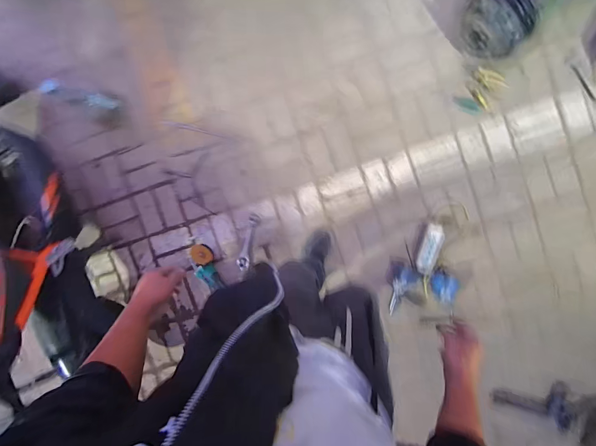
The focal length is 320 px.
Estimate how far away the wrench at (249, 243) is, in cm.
140.3
